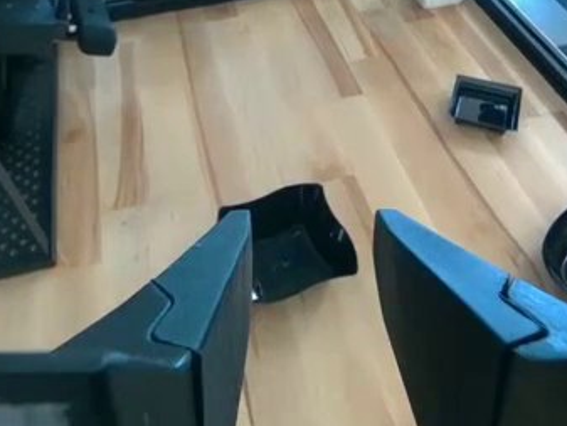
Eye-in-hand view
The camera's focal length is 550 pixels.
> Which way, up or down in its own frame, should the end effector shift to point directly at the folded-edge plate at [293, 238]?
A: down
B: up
A
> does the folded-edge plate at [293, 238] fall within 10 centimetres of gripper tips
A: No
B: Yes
A
